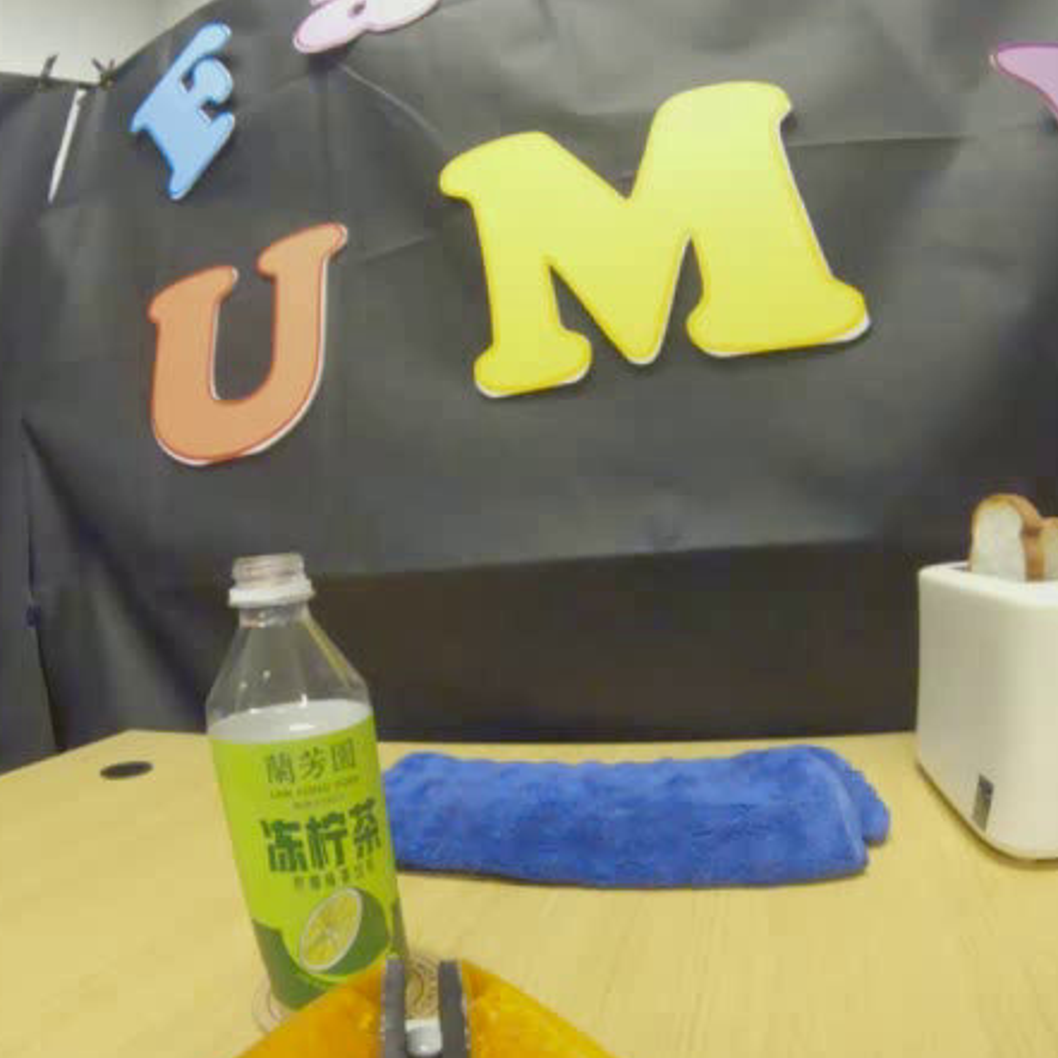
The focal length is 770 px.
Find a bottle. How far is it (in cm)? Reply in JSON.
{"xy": [290, 697], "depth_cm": 27.4}
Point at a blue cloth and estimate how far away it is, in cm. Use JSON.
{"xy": [769, 817], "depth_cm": 40.9}
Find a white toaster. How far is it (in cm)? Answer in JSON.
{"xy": [1056, 654], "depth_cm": 27.5}
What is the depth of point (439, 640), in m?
0.739
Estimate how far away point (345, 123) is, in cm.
76.2
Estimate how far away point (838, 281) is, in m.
0.489
